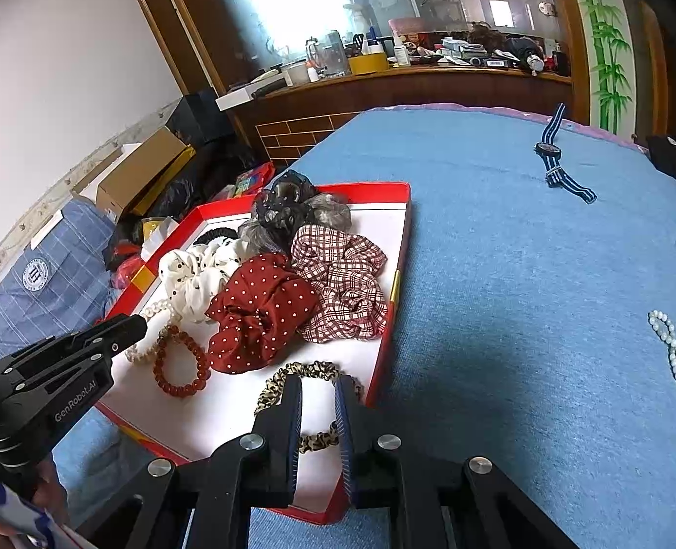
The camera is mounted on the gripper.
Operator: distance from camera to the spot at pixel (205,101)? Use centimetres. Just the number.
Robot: 105.5
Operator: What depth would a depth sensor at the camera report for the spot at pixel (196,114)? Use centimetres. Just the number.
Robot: 103.8
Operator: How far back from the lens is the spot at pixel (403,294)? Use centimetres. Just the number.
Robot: 21.3
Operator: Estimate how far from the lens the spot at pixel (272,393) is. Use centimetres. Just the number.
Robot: 16.7
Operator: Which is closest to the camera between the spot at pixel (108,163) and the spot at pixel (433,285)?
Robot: spot at pixel (433,285)
